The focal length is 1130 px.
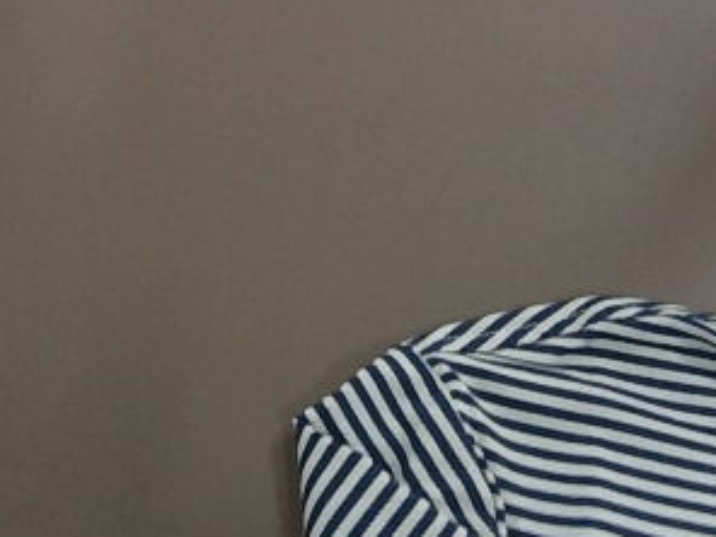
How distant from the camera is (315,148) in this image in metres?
0.369

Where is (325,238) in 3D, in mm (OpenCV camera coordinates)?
(-10, -10, 353)

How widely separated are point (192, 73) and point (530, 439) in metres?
0.163

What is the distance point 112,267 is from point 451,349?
0.104 metres

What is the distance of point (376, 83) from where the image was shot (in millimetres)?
386

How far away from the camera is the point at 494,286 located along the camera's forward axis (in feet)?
1.166

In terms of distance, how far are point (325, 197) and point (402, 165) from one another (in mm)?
30

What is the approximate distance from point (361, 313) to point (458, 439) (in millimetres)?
51

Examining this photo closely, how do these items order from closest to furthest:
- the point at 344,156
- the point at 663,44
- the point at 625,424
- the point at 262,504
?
the point at 262,504 → the point at 625,424 → the point at 344,156 → the point at 663,44

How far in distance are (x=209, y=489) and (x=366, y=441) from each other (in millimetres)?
46

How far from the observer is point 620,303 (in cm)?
35.4

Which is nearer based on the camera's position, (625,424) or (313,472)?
(313,472)

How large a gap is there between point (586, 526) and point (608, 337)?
61mm

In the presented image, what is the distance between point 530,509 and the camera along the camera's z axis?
1.037 ft

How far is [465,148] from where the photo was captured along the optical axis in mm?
379

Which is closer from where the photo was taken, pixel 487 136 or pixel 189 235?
pixel 189 235

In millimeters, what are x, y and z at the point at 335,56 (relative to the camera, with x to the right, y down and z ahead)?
(-8, -73, 388)

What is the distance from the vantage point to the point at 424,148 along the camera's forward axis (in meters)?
0.376

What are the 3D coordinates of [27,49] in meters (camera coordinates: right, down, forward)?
(-0.108, -0.072, 0.369)

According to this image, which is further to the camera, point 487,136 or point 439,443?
point 487,136

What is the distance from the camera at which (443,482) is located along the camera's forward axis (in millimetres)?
312

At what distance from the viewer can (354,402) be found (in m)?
0.323

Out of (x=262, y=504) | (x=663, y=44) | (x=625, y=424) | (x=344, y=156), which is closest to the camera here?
(x=262, y=504)
